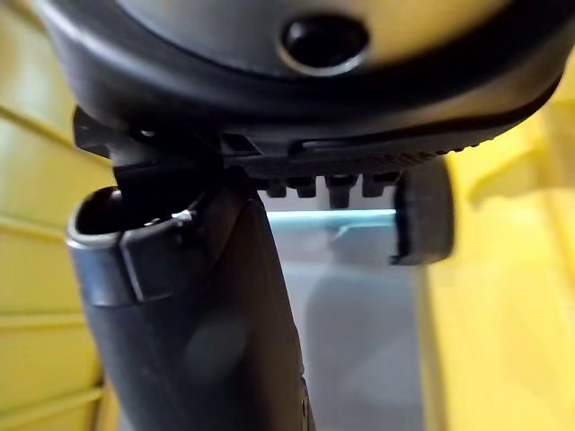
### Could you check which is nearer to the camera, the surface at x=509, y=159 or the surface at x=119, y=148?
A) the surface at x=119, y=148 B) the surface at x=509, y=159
A

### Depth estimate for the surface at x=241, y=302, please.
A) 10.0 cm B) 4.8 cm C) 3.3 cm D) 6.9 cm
D

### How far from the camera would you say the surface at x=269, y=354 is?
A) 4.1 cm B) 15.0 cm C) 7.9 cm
C

